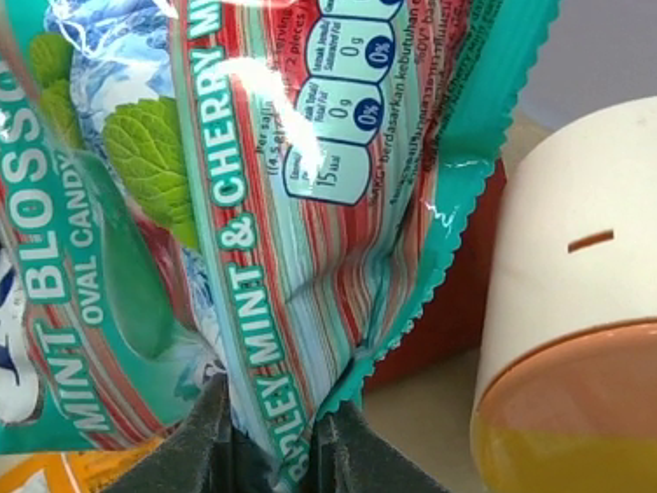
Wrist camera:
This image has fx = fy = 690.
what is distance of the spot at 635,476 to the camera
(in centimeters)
35.8

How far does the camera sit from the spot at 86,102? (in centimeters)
11.6

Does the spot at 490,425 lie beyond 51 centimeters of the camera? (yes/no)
No

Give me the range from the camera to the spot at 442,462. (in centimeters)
53.4

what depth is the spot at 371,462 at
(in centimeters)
9.2

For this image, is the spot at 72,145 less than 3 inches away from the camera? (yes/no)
No

